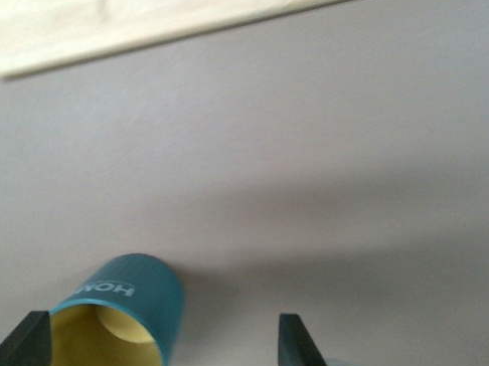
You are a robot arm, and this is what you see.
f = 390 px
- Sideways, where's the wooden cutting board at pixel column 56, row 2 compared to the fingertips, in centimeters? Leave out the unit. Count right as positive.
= -8.9
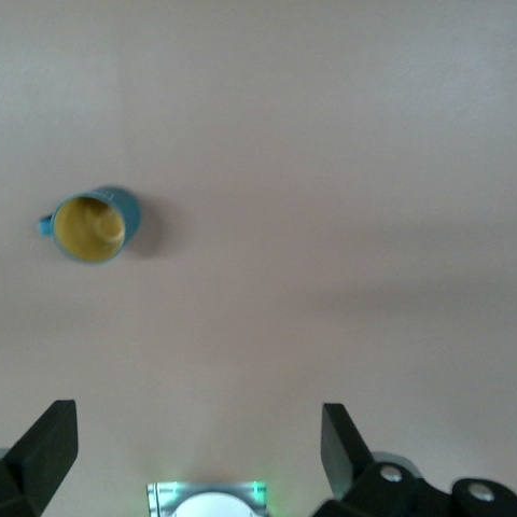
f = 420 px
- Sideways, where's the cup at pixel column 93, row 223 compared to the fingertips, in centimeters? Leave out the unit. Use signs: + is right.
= -16.6
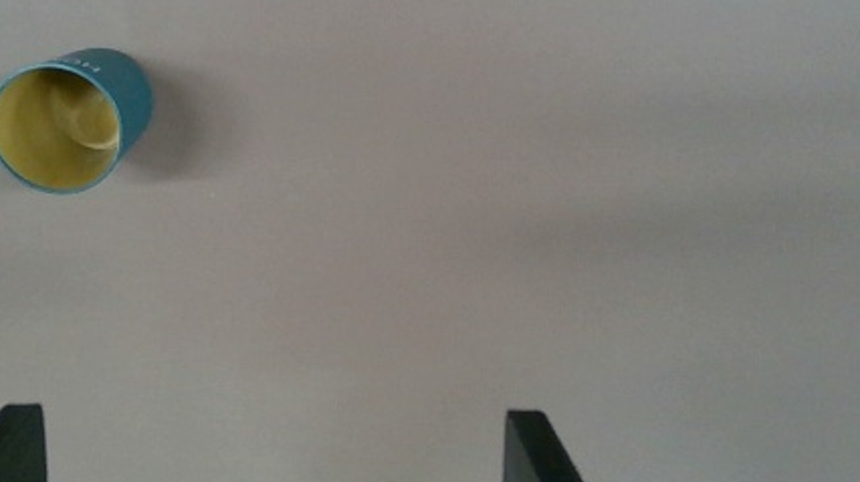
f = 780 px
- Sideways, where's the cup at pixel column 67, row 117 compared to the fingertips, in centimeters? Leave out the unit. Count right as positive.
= -17.6
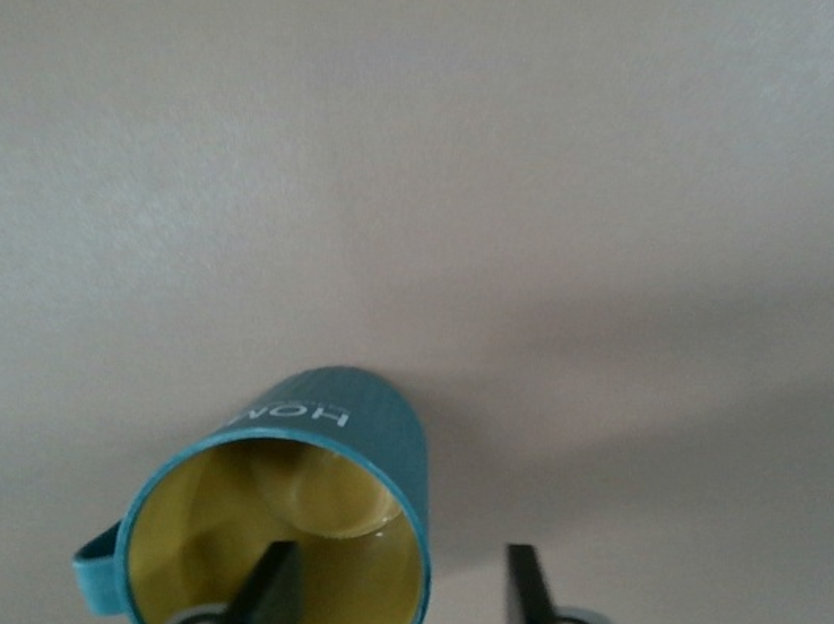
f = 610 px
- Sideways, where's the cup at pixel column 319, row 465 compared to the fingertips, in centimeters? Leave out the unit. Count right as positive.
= -4.1
